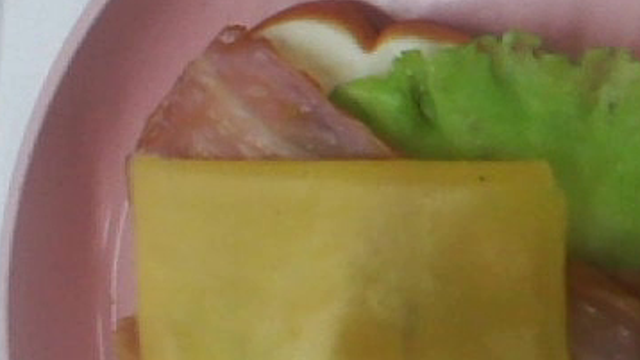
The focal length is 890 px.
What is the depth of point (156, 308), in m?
0.175
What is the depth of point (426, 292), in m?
0.151
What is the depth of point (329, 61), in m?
0.166
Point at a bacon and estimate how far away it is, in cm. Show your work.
Pixel: (238, 102)
Opposite edges: (265, 40), (265, 158)
Apparent size = 158 - 40 = 118 px
Real size: about 2.2 cm
Depth = focal length * real size / apparent size = 890 * 2.2 / 118 = 16.6 cm
